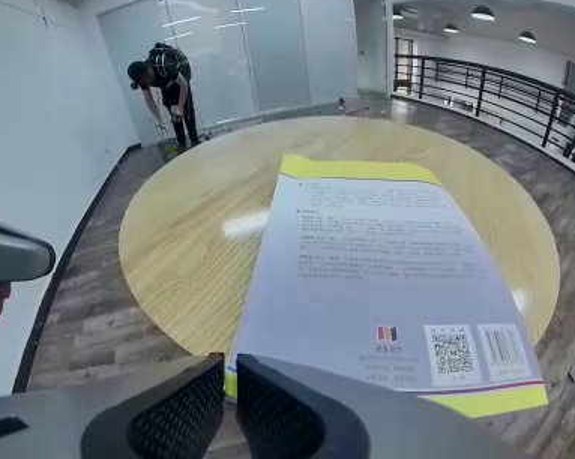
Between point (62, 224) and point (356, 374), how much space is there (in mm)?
2053

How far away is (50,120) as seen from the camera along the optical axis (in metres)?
1.199

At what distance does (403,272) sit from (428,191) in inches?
4.90

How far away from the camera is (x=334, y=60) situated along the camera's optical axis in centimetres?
394.0

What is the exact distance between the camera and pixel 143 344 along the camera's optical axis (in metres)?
0.788

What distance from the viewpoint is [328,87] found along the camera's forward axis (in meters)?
4.197

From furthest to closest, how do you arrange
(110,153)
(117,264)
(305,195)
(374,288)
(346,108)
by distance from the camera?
(346,108)
(110,153)
(117,264)
(305,195)
(374,288)

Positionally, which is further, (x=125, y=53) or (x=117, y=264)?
(x=125, y=53)

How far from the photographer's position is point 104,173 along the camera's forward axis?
2.125 meters

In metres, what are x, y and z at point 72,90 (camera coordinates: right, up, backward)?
(-2.229, 1.635, -1.598)

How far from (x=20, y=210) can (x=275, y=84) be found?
413.1 cm

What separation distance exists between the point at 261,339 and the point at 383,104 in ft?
16.827

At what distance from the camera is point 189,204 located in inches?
10.23

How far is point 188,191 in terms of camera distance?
0.944 ft

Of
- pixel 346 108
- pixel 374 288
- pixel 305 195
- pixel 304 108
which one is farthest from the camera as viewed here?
pixel 304 108

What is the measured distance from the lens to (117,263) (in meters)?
1.171

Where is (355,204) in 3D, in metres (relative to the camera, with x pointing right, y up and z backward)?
(0.061, 0.022, -0.210)

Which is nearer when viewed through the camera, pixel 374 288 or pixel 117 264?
pixel 374 288

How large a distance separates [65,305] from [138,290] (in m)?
1.440

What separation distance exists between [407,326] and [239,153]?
35.7 cm

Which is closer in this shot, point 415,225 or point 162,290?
point 162,290

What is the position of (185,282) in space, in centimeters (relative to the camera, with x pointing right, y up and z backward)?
(-8.0, -4.2, -16.3)

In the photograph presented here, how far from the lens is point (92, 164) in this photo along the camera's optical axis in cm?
186.7
